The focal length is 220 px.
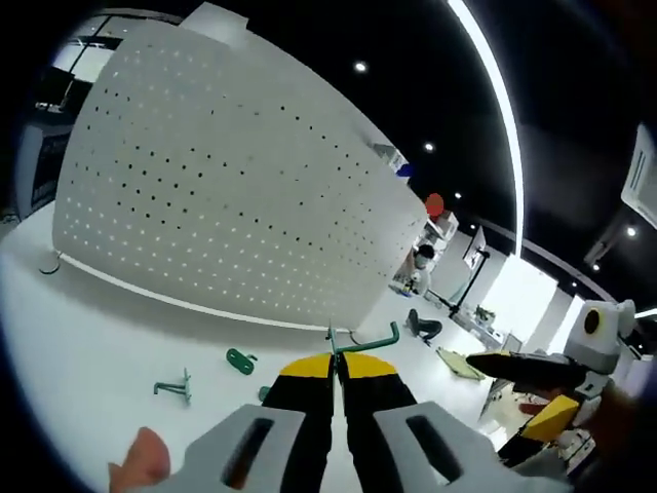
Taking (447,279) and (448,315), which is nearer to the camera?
(448,315)

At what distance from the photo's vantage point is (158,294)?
252 mm

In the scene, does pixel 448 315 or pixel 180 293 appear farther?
pixel 448 315

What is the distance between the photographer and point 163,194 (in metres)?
0.209

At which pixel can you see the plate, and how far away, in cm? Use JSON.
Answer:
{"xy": [226, 195], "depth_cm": 25.8}

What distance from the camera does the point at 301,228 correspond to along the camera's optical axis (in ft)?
1.123

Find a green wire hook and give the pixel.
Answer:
(374, 344)

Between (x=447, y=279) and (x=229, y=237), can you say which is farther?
(x=447, y=279)

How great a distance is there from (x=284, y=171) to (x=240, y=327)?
10.44 inches

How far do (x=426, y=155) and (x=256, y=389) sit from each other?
4098 mm

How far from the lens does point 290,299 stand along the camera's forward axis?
395 millimetres

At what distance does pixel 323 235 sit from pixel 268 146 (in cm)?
17.5

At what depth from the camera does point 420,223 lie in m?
0.503

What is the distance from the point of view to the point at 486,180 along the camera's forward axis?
2961 millimetres

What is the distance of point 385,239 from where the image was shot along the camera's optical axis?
1.501 ft

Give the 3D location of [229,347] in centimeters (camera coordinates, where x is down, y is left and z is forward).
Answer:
(14.4, 15.7, 27.6)

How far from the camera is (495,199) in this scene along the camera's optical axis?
10.698ft

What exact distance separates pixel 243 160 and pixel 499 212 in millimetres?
4901

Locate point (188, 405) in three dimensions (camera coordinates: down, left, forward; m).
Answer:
(0.166, 0.158, 0.150)
